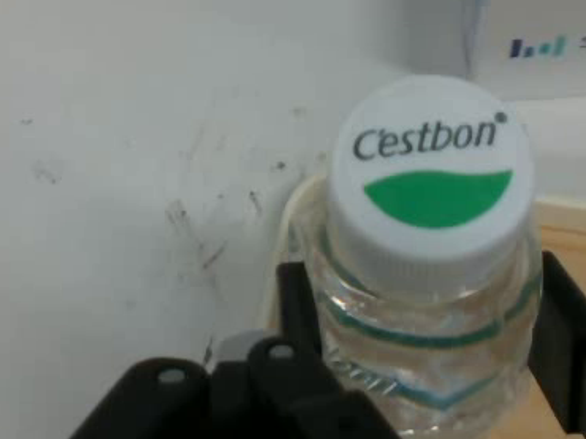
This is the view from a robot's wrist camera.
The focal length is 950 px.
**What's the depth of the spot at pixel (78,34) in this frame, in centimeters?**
39.1

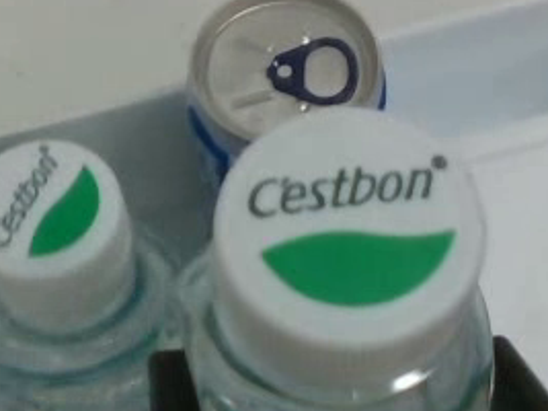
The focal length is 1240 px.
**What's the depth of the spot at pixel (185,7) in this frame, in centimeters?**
48.1

